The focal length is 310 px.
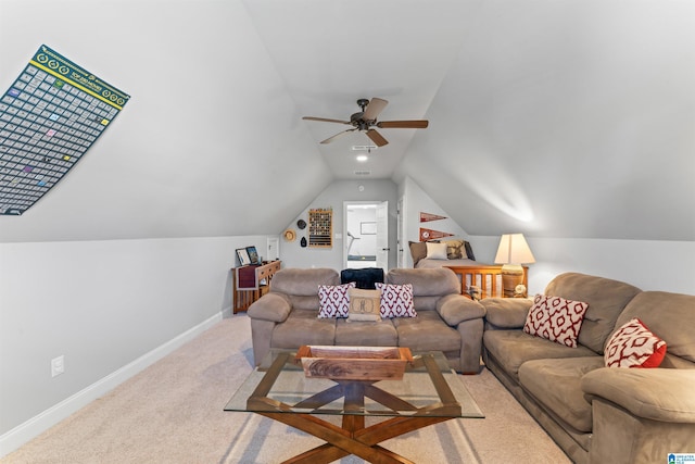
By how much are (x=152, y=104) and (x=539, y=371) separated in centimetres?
304

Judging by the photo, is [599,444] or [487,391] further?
[487,391]

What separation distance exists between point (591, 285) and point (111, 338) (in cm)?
406

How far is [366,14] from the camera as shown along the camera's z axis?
1.94 m

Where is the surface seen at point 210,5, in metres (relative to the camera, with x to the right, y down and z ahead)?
(-0.78, -1.28, 1.73)

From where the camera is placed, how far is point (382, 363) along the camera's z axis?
1.93 m

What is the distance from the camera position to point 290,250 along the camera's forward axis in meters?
7.30

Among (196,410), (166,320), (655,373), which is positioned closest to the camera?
(655,373)

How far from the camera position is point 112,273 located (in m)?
2.61

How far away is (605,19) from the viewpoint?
1.50 meters

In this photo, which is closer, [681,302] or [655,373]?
[655,373]

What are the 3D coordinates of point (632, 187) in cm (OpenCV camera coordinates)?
(198, -31, 212)

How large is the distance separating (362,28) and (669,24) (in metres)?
1.58

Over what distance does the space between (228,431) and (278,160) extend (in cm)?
307

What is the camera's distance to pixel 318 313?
10.4ft

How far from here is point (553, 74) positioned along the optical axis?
6.42 ft

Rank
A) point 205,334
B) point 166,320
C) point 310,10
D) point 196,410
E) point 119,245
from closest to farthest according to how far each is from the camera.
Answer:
point 310,10 → point 196,410 → point 119,245 → point 166,320 → point 205,334

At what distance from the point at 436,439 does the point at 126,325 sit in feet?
8.91

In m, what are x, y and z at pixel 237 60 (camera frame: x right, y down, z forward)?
(-0.80, -1.24, 2.21)

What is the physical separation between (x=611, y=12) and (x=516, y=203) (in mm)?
2306

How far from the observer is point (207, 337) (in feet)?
12.3

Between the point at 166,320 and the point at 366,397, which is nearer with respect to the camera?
the point at 366,397

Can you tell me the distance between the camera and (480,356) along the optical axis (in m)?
2.85
